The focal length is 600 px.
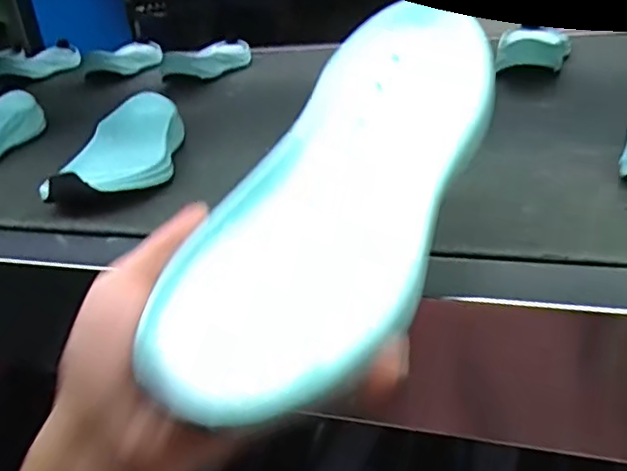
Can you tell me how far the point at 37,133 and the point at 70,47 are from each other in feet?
1.89

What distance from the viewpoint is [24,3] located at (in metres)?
1.20

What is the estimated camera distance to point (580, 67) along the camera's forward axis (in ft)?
2.44

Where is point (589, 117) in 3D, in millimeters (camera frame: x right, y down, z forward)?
(270, -115, 589)

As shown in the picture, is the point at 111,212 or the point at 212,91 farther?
the point at 212,91

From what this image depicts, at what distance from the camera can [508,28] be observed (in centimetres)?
87.8

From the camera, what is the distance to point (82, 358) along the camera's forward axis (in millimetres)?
228

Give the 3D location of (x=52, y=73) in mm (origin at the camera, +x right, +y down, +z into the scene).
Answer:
(-447, -277, 1033)

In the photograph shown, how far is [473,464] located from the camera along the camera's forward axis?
2.363ft

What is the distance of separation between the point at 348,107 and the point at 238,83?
620 millimetres

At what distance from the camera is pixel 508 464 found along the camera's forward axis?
2.271ft

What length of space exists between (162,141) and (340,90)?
11.23 inches

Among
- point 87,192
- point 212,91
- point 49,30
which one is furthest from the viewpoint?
point 49,30

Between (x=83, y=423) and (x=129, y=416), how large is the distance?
0.02 meters

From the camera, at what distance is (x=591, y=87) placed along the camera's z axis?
26.61 inches

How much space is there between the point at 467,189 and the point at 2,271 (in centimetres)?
86.8

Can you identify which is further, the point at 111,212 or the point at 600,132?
the point at 600,132

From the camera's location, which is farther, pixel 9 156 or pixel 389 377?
pixel 9 156

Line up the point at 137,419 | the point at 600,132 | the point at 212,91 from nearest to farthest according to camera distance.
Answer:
the point at 137,419 < the point at 600,132 < the point at 212,91

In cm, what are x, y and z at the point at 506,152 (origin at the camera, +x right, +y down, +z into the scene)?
(16.3, -7.0, 50.9)

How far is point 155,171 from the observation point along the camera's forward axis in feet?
1.60

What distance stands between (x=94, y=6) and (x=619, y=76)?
103.6 centimetres

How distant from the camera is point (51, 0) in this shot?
1.17 metres
